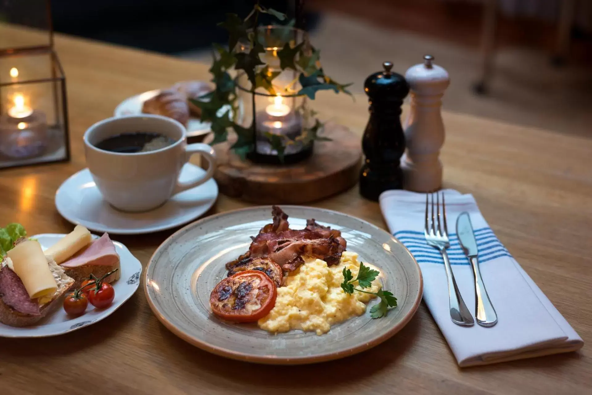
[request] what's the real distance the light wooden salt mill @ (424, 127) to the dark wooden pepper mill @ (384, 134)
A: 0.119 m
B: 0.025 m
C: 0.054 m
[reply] C
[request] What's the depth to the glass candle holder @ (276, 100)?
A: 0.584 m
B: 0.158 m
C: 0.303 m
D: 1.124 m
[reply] D
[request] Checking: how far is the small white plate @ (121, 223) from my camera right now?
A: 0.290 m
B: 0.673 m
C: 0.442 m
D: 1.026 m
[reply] D
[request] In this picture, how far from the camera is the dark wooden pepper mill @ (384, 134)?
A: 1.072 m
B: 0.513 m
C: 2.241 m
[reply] A
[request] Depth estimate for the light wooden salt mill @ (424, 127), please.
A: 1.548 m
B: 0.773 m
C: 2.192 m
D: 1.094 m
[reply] D
